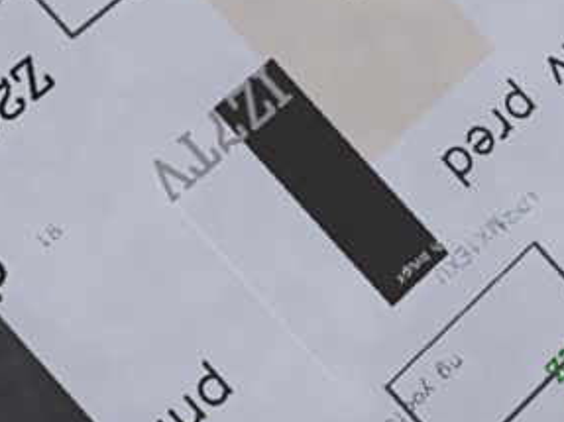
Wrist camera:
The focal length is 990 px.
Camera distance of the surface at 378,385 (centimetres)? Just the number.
22.1
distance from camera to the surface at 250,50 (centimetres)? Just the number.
22.5
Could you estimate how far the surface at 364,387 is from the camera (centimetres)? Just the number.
22.0
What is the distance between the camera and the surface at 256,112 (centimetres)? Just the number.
22.3
